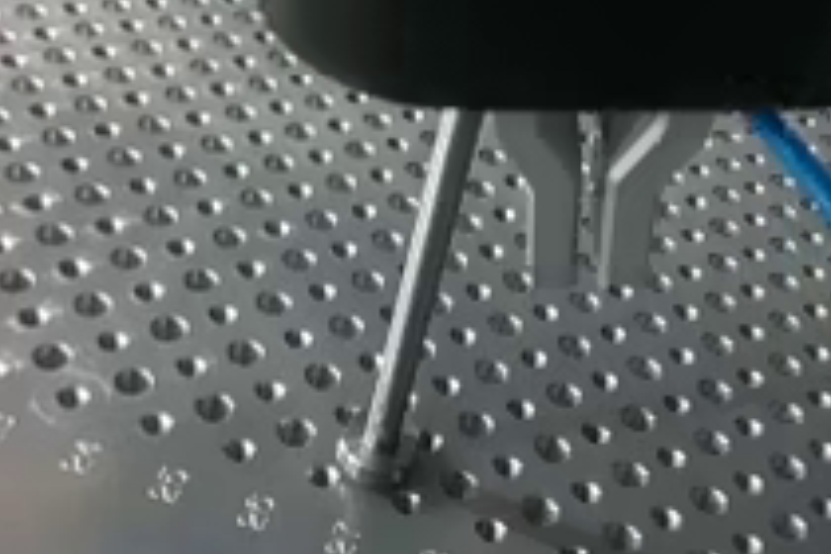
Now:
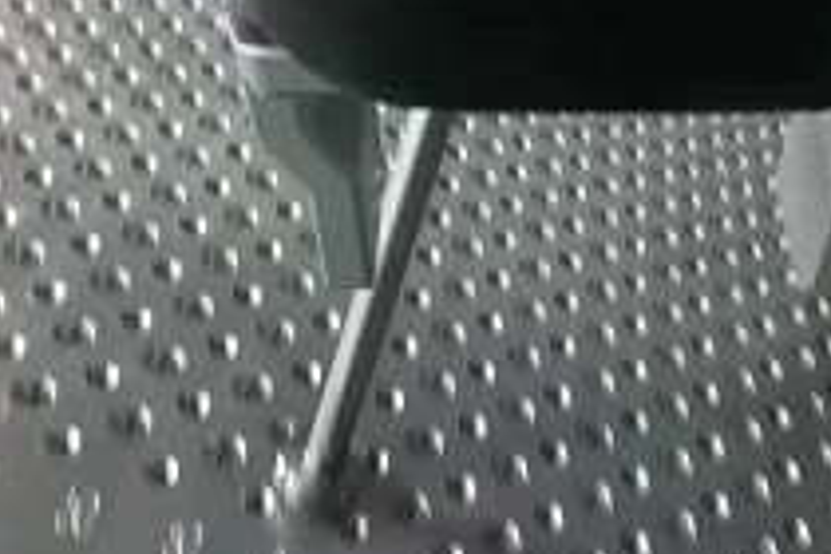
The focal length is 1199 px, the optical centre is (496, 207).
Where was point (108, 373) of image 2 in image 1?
[196, 364]
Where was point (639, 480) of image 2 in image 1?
[674, 458]
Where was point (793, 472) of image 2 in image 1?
[829, 451]
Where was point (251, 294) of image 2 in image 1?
[325, 290]
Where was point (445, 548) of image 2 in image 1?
[487, 521]
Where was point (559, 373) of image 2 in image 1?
[607, 361]
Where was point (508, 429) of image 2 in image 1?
[554, 412]
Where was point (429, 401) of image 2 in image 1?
[481, 387]
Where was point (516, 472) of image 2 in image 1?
[558, 451]
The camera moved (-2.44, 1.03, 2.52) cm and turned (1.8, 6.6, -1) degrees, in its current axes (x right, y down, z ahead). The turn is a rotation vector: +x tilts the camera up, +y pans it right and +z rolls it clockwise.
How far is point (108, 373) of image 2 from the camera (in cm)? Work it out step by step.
In image 1: (196, 364)
Lens distortion: small
Without the rotation = (196, 364) rotated by (-1.8, -6.6, 1) degrees = (39, 402)
Disparity in x = 39 - 108 = -69 px
Pixels from centre = 39 - 496 = -457 px
Depth = (focal length * move right - pixels from centre * move ahead) / disparity = (1199 * (-2.44) - (-457) * 2.52) / (-69) = (-2925.56 - (-1151.64)) / (-69) = -1773.92 / (-69) = 25.7 cm
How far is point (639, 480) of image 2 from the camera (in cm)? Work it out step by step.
In image 1: (674, 458)
Lens distortion: small
Without the rotation = (674, 458) rotated by (-1.8, -6.6, 1) degrees = (531, 497)
Disparity in x = 531 - 639 = -108 px
Pixels from centre = 531 - 496 = 35 px
Depth = (focal length * move right - pixels from centre * move ahead) / disparity = (1199 * (-2.44) - 35 * 2.52) / (-108) = (-2925.56 - 88.2) / (-108) = -3013.76 / (-108) = 27.9 cm
